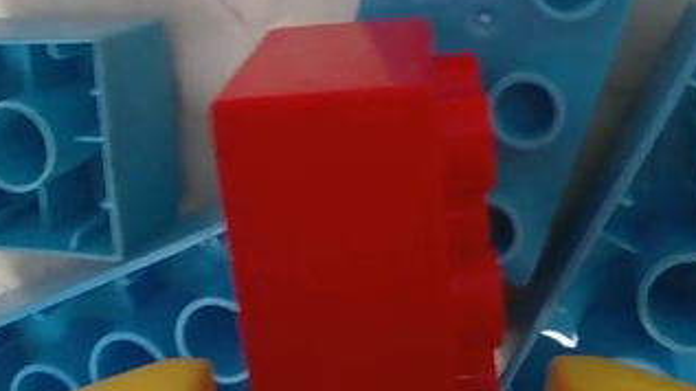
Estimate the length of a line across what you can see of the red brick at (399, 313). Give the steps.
Physical span: about 2.4 cm
Endpoints: (241, 325), (501, 306)
Apparent span = sqrt((501 - 241)^2 + (325 - 306)^2) = 261 px
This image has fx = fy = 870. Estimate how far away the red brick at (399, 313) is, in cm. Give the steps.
Distance from the camera = focal length * physical span / apparent span = 870 * 2.4 / 261 = 8.0 cm
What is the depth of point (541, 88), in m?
0.104
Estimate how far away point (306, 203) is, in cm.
7.3
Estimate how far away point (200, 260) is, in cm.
12.0
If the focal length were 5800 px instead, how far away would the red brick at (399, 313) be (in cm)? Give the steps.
Distance from the camera = focal length * physical span / apparent span = 5800 * 2.4 / 261 = 53.3 cm
